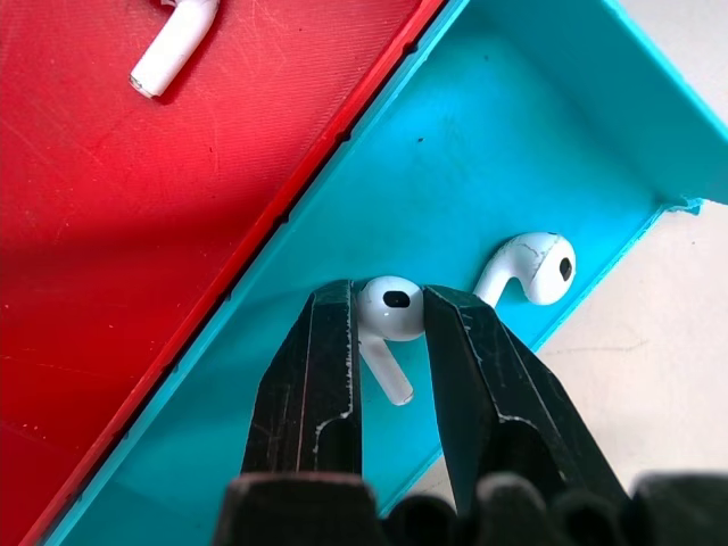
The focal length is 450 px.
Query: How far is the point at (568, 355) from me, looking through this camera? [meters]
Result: 0.143 metres
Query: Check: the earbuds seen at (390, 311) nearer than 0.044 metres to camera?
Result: No
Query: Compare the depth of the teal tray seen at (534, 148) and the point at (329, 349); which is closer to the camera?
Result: The point at (329, 349)
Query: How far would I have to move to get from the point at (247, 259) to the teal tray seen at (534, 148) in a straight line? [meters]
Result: 0.083 metres
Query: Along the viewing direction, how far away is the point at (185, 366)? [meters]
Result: 0.083 metres
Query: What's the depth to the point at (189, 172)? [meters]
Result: 0.103 metres
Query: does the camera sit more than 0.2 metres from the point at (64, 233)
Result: No
